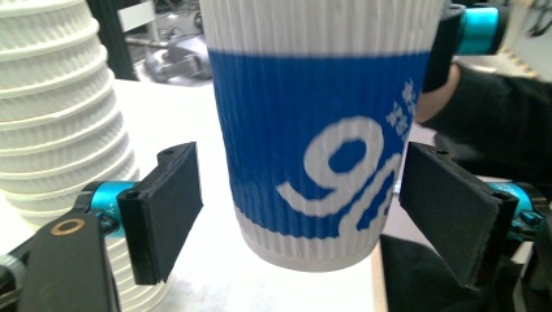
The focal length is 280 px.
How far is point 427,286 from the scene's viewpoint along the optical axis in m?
0.329

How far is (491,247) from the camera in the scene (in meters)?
0.067

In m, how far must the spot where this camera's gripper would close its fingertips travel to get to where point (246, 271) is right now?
0.217

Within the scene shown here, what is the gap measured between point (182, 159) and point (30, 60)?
3.55 inches

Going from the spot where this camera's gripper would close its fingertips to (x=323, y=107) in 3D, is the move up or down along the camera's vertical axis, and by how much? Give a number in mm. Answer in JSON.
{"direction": "up", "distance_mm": 19}

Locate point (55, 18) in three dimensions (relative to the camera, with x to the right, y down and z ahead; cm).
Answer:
(-9.4, -5.9, 12.0)

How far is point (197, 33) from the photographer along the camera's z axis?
9.024ft

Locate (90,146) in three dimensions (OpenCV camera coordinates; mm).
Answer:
(-101, -5, 152)

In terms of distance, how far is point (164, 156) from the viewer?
3.55 inches

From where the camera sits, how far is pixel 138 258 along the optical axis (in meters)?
0.073

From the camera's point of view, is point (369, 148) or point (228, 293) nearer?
point (369, 148)

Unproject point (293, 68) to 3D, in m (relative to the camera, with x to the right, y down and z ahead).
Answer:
(0.004, -0.020, 0.064)

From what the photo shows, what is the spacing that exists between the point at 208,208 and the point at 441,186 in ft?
1.019

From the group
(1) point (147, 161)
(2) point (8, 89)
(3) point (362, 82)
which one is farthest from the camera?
(1) point (147, 161)

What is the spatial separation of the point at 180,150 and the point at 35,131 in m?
0.091

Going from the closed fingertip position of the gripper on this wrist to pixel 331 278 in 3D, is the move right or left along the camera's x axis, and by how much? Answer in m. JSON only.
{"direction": "right", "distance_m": 0.048}

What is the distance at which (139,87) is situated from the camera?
0.608m

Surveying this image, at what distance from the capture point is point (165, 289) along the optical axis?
0.267 metres

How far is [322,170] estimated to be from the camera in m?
0.075

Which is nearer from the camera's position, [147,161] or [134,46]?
[147,161]

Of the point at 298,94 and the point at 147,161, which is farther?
the point at 147,161

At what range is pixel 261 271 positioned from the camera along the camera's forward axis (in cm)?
29.5

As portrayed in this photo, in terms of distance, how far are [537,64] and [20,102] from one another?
3552 mm

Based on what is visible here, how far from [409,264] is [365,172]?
0.347 metres

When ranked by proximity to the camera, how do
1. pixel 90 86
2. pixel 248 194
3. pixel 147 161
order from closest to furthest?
pixel 248 194
pixel 90 86
pixel 147 161

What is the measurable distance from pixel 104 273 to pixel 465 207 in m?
0.083

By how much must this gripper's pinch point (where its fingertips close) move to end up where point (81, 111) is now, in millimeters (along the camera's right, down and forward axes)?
(-107, -30, 27)
